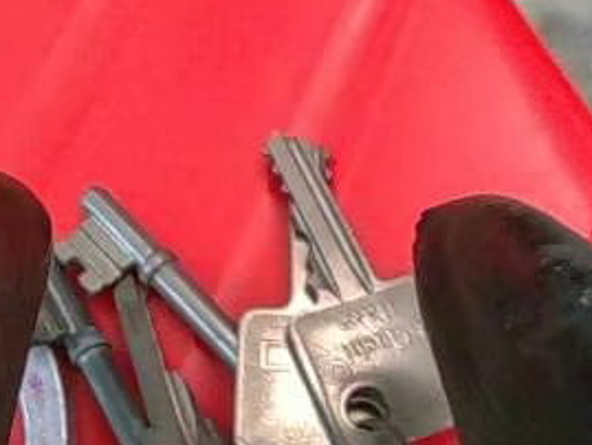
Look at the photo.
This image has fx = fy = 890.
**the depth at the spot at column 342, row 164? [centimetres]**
14.6 cm

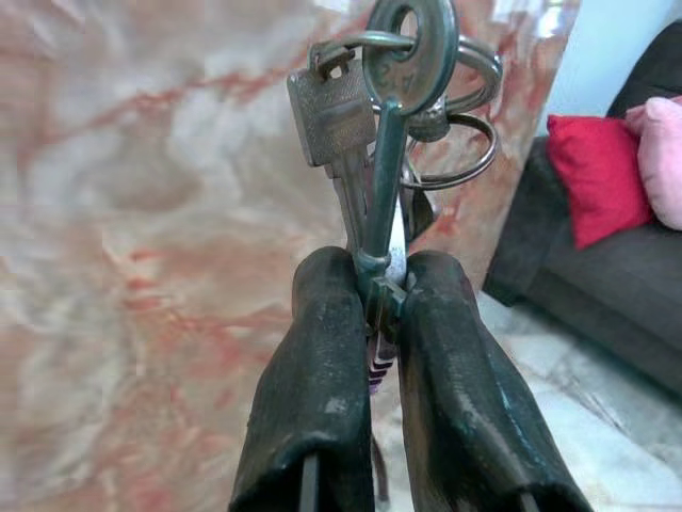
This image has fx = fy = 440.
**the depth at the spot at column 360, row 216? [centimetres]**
9.0 cm

